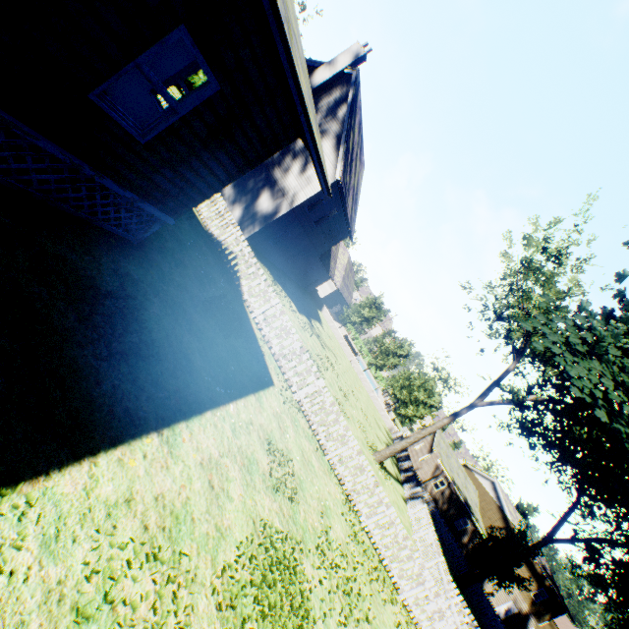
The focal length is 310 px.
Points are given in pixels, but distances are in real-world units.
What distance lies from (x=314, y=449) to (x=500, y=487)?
1883 inches

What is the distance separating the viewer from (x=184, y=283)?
8609 mm

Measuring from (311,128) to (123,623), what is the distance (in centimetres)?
662

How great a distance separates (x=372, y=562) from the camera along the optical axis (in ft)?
33.2

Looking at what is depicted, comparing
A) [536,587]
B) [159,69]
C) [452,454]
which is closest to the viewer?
[159,69]

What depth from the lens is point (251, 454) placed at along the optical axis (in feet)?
23.0

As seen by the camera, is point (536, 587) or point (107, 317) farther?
point (536, 587)

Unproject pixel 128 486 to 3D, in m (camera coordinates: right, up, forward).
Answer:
(-2.36, -2.18, 3.98)

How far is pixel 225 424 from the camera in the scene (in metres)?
6.74

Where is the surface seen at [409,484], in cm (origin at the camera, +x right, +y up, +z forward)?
(713, -1274, 2364)

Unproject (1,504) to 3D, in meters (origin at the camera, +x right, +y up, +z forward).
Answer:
(-2.77, -1.68, 2.79)

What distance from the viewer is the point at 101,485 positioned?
3695 millimetres

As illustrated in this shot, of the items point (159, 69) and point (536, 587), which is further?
point (536, 587)

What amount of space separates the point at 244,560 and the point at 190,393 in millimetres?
2970

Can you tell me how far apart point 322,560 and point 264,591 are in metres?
2.73

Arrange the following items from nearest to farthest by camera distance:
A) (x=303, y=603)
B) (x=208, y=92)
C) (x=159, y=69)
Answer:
(x=208, y=92) < (x=303, y=603) < (x=159, y=69)

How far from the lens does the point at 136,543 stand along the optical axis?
12.1 feet

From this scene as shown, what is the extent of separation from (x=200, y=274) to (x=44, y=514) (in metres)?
7.79

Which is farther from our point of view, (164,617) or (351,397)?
(351,397)

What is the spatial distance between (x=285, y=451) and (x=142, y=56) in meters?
8.63

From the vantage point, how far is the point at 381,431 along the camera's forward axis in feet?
100

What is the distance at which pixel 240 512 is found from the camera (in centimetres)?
564

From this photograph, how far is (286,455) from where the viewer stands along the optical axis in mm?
8531
